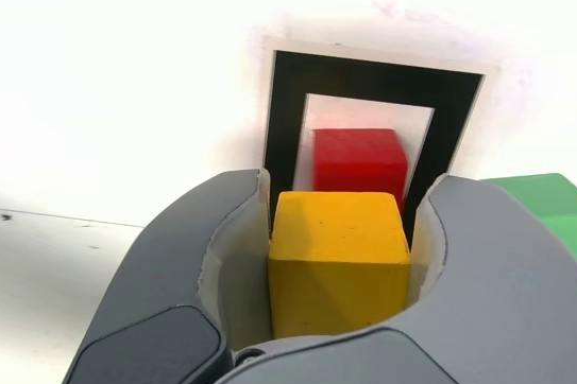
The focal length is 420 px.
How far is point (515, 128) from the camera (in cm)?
20.2
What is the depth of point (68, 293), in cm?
28.7
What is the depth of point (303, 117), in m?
0.207
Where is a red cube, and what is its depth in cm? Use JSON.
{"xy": [355, 160], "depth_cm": 17.9}
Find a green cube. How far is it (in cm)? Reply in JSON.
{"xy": [572, 216], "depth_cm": 18.4}
